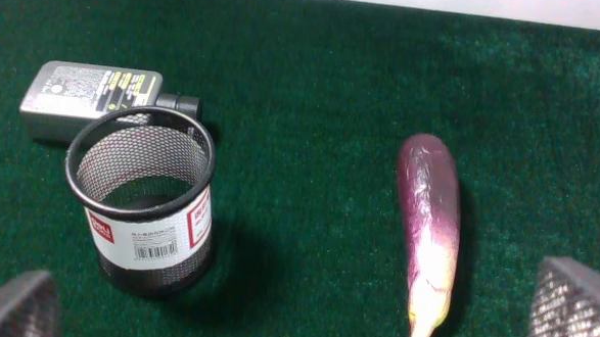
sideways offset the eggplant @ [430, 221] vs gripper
right by 11.0 centimeters
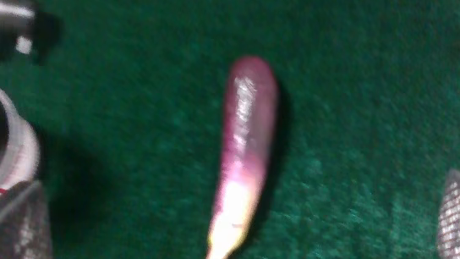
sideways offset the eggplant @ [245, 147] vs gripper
right by 1.7 centimeters
